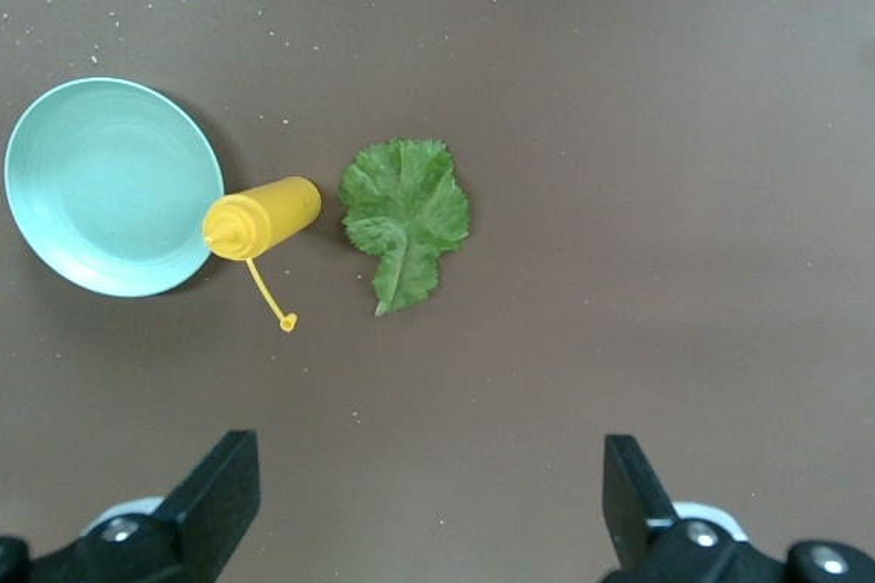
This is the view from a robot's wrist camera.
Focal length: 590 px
- What's the straight distance from the blue plate @ (x=111, y=171) over to the green lettuce leaf @ (x=405, y=204)? A rough figure will do.
- Estimated: 28 centimeters.
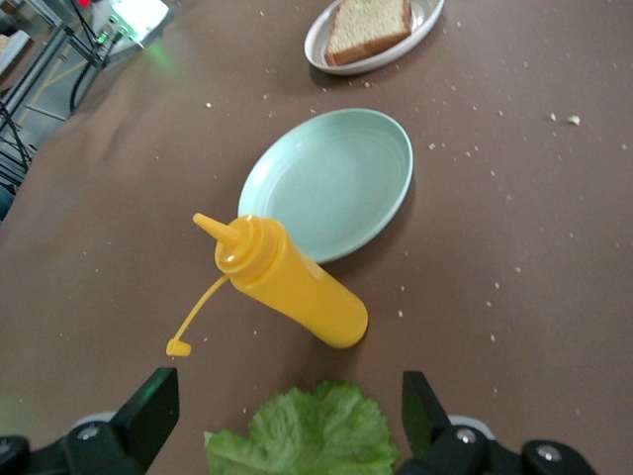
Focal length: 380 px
- What's the straight distance from the green lettuce leaf @ (x=328, y=430) over to the mint-green plate @ (x=332, y=180)? A rough figure will do.
- Estimated: 25 centimeters.
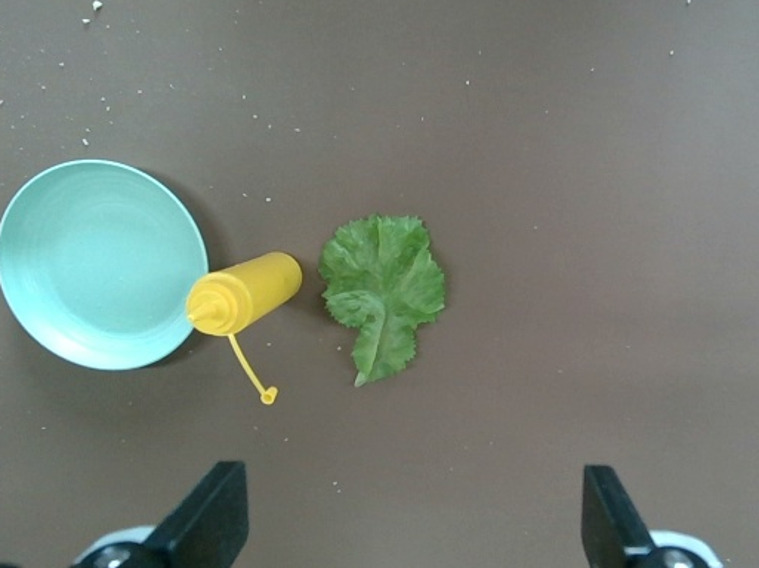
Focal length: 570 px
- What's the straight distance from the green lettuce leaf @ (x=380, y=271) over to the blue plate @ (x=101, y=249)? A rough figure will do.
- Estimated: 27 centimeters.
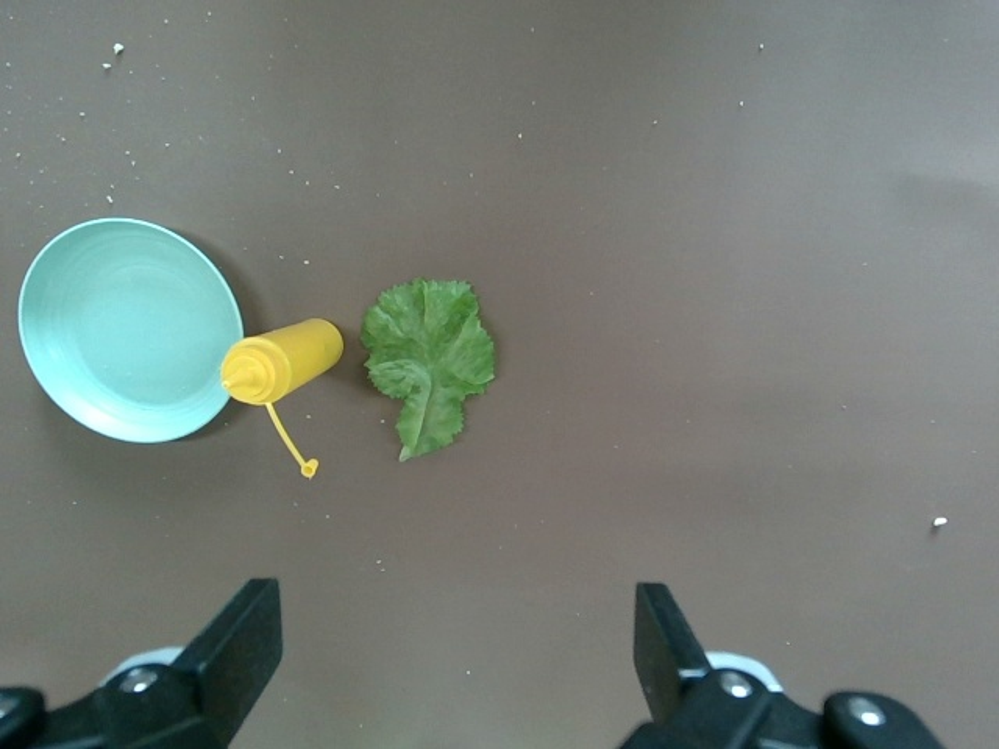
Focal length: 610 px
- What's the straight distance from the green lettuce leaf @ (x=431, y=359) over to the blue plate @ (x=130, y=323)? A rough figure will do.
- Estimated: 28 centimeters.
